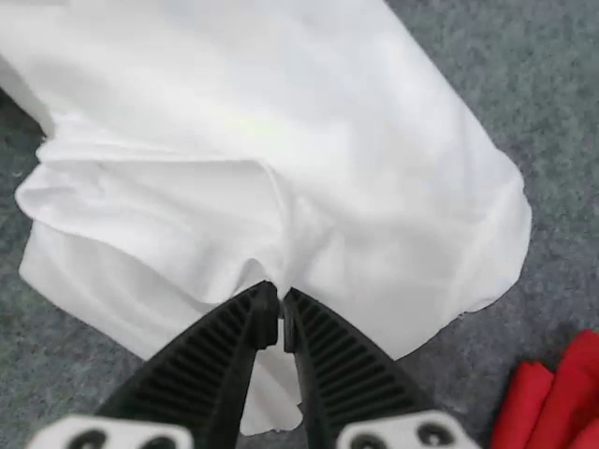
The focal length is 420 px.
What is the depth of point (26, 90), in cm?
13.7
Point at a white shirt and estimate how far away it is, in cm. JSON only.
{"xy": [282, 159], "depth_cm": 15.5}
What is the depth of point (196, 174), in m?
0.146
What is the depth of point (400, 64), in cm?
17.7
